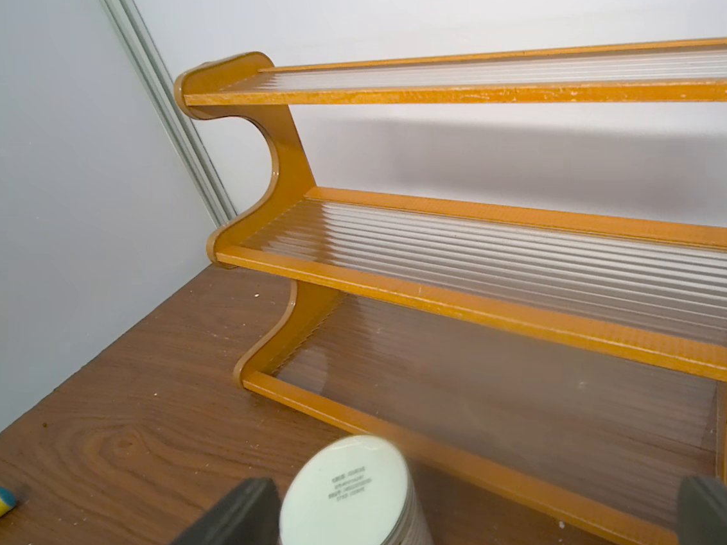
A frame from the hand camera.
Tell which is farther away: the spot at column 17, row 177 or the spot at column 726, row 368.
A: the spot at column 17, row 177
B: the spot at column 726, row 368
Answer: A
whats closer to the camera the spot at column 149, row 291 or the spot at column 356, row 468
A: the spot at column 149, row 291
B: the spot at column 356, row 468
Answer: B
Checking: how far is the spot at column 514, row 254 from my camera right now?
A: 347 mm
B: 678 mm
Answer: A
Which lies at a shorter distance from the camera: the spot at column 277, row 213 or the spot at column 415, row 273?
A: the spot at column 415, row 273
B: the spot at column 277, row 213
Answer: A
what's the real distance the spot at column 726, row 368 to the spot at column 17, row 177
A: 818 mm
B: 2863 mm
C: 1885 mm
D: 1242 mm
Answer: A
The spot at column 415, row 273 from the spot at column 356, row 468, distance?
A: 145 mm
B: 85 mm
Answer: A
